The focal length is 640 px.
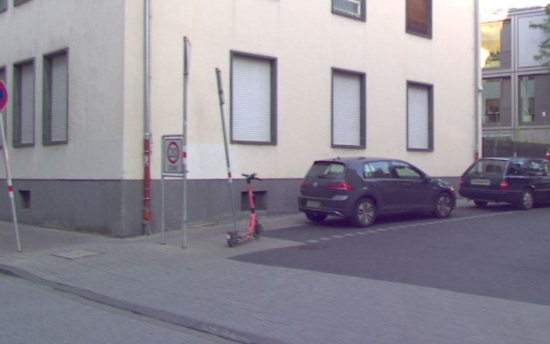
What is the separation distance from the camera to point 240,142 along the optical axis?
15.2 meters

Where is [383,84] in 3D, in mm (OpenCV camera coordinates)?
(3127, -2427, 18166)

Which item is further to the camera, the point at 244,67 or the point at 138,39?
the point at 244,67

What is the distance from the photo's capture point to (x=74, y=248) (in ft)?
40.8

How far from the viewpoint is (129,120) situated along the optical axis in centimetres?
1328

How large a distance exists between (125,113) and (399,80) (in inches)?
338

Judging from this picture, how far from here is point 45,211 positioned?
15.9m

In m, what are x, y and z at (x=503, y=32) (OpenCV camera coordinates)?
(13.99, -8.31, 37.58)

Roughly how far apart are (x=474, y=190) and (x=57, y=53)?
10.8 m

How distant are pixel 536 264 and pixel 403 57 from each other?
11.4 meters

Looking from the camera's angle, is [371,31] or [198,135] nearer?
[198,135]

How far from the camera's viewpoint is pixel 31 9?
16592 millimetres

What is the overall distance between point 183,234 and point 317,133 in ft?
15.3

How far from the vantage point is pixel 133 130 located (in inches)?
526

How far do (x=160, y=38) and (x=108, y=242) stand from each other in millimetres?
4087

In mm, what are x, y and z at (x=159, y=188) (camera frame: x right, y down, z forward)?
(-2267, 310, 13693)

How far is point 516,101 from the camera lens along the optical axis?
121ft

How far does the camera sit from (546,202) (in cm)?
1755

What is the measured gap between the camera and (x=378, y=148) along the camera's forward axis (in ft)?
59.1

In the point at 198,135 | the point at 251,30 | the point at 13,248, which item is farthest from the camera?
the point at 251,30

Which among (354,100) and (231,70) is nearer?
(231,70)

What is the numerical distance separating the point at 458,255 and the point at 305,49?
8304mm

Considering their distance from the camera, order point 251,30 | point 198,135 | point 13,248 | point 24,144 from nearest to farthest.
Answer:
point 13,248, point 198,135, point 251,30, point 24,144
